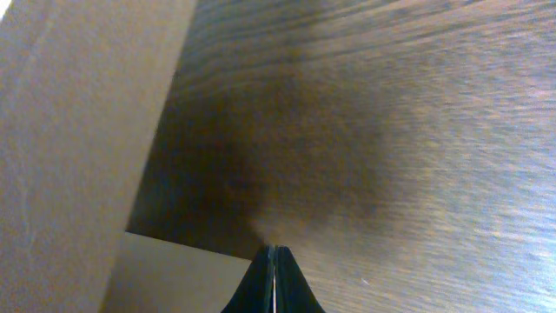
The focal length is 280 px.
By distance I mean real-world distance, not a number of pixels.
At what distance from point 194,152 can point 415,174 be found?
12.2 centimetres

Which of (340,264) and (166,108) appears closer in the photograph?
(340,264)

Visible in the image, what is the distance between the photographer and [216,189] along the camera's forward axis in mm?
165

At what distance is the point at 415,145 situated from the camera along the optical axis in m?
0.101

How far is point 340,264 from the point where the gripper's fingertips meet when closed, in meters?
0.044

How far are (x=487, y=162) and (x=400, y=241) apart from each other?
4.2 cm

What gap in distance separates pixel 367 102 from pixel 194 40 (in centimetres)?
10.5

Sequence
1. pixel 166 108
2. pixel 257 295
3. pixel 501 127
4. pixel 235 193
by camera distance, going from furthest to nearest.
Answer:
pixel 166 108
pixel 235 193
pixel 501 127
pixel 257 295

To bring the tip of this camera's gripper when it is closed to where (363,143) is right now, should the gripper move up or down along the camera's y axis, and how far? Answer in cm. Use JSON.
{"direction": "up", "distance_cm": 3.9}

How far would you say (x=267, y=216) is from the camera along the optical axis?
14.5 centimetres

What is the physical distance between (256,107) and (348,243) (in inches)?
2.99

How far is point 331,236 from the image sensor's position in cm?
12.6

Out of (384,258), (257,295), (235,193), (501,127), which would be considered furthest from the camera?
(235,193)

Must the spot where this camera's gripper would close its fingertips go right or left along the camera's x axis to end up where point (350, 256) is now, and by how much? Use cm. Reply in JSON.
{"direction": "right", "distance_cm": 3.3}

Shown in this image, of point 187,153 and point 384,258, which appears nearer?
point 384,258

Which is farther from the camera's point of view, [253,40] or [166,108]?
[166,108]

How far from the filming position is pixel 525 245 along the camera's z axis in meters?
0.087

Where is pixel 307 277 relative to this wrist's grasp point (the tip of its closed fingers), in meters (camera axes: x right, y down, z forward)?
(0.016, 0.024, 0.041)

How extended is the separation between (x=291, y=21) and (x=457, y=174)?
0.089 metres

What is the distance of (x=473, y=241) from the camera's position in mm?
95

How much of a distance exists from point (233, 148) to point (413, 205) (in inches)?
3.58

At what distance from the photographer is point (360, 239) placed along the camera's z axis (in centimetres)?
11.8

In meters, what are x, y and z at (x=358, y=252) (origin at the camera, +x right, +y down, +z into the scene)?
(0.035, 0.041, 0.119)

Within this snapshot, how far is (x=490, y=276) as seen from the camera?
0.094 meters

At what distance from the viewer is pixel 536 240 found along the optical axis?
0.280ft

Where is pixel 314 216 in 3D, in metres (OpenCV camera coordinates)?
(0.018, 0.028, 0.129)

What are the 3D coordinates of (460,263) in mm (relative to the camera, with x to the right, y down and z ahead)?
(65, 38, 98)
